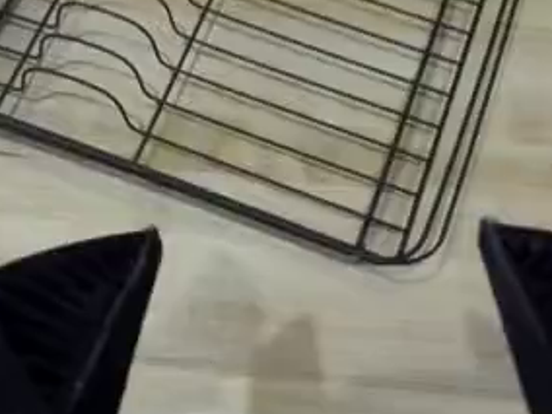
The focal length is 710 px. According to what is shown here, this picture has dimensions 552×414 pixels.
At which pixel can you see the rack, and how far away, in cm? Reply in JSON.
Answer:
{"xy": [261, 67], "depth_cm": 53.5}

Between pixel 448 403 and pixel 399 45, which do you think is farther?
pixel 399 45

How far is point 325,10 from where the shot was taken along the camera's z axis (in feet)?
1.80

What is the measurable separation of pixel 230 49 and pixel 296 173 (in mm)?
112

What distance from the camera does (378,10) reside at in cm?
54.7

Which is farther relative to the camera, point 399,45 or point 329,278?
point 399,45

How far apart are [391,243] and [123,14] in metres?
0.27

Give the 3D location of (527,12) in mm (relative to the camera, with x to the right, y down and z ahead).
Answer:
(199, -154, 545)

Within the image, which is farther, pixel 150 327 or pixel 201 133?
pixel 201 133

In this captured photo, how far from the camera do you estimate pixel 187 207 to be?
0.51m

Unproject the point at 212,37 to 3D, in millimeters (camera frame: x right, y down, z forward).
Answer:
(-48, -130, 542)

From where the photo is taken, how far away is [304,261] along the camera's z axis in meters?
0.49

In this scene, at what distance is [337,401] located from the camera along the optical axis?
468 mm

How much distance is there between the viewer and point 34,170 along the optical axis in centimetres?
51.6

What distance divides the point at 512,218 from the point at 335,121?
0.476 feet

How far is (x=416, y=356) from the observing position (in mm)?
474

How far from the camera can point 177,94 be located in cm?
52.9

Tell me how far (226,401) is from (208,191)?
140 mm
